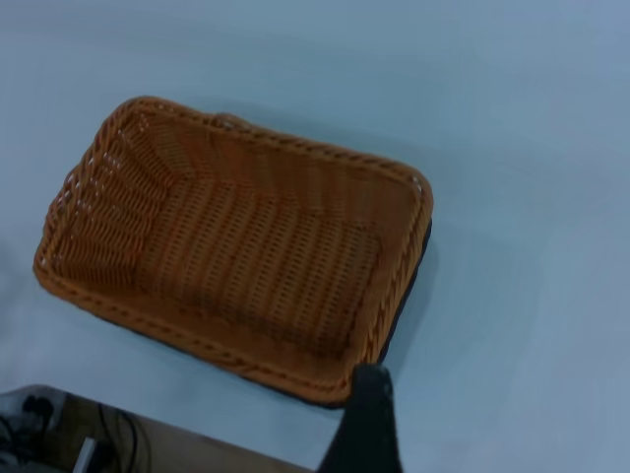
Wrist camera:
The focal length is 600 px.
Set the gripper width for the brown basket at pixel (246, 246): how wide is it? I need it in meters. Best guess: 0.201 meters.
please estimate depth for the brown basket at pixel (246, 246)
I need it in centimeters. It's roughly 59.5 centimeters from the lens.
